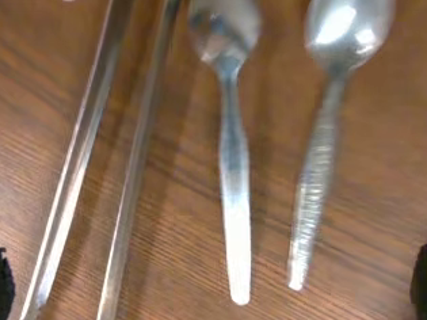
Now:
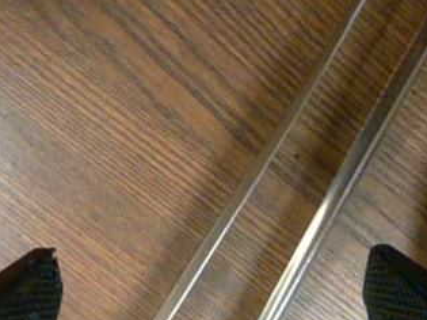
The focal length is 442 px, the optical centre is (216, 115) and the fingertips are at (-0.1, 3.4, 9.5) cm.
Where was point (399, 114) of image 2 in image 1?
[165, 71]
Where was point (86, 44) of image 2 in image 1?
out of view
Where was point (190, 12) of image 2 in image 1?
[20, 35]
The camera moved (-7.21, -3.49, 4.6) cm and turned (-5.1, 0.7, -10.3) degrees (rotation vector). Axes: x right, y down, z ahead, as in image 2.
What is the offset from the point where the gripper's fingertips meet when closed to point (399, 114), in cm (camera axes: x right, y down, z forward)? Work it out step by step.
In image 1: (165, 71)
Lens distortion: small
Corrected for the turn = (165, 71) rotated by (5.1, -0.7, 10.3) degrees = (171, 22)
Shift in x = 171 - 399 = -228 px
Pixels from centre = 171 - 216 = -45 px
Depth = (focal length × move right - pixels from centre × move ahead) / shift = (442 × (-7.21) - (-45) × 4.6) / (-228) = (-3186.82 - (-207)) / (-228) = -2979.82 / (-228) = 13.1 cm
Right of the camera = (x - centre x) × depth / focal length = (399 - 216) × 13.1 / 442 = 5.4 cm
Down from the camera = (y - centre y) × depth / focal length = (114 - 115) × 13.1 / 442 = 0.0 cm
From the fingertips = (right, down, depth) - fingertips = (5.4, 0.0, 13.1) - (-0.1, 3.4, 9.5) = (5.5, -3.4, 3.6) cm
Would closing now pinch that exact spot? no
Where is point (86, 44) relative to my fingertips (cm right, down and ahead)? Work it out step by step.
In image 1: out of view, so can't triangulate
Depth by eye ≈ 15.0 cm
Right of the camera = (x - centre x) × depth / focal length = (86 - 216) × 15.0 / 442 = -4.4 cm
Down from the camera = (y - centre y) × depth / focal length = (44 - 115) × 15.0 / 442 = -2.4 cm
From the fingertips = (right, down, depth) - fingertips = (-4.4, -2.4, 15.0) - (-0.1, 3.4, 9.5) = (-4.3, -5.8, 5.5) cm
Would closing now pinch that exact spot? no
